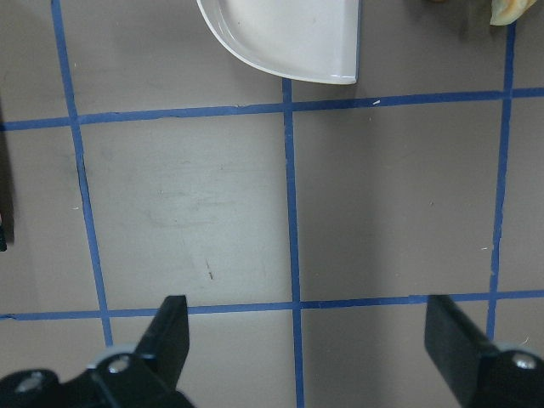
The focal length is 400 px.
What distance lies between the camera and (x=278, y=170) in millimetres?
452

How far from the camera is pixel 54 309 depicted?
1.620ft

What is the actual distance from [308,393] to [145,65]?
0.444m

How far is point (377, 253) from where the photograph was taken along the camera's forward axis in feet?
1.552

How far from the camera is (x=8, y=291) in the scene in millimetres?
489

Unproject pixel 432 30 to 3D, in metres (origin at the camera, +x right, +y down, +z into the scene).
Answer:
(0.161, -0.181, 0.417)

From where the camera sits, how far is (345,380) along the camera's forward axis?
512mm

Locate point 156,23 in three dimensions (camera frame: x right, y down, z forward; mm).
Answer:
(-128, -189, 417)

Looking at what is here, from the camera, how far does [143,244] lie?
1.552 ft

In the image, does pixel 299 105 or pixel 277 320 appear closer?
pixel 299 105

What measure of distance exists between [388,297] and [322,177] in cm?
17.2

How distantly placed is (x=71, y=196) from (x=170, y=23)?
8.87 inches

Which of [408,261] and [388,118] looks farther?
[408,261]

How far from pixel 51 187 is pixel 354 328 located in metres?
0.399

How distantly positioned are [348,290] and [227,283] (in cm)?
14.7

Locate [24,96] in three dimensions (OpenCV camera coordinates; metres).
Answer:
(-0.280, -0.117, 0.435)

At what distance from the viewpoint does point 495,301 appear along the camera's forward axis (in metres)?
0.486

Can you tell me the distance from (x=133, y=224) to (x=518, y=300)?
47.4cm

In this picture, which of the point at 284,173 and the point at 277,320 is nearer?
the point at 284,173

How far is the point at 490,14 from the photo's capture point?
41.3cm

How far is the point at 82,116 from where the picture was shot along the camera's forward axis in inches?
17.30
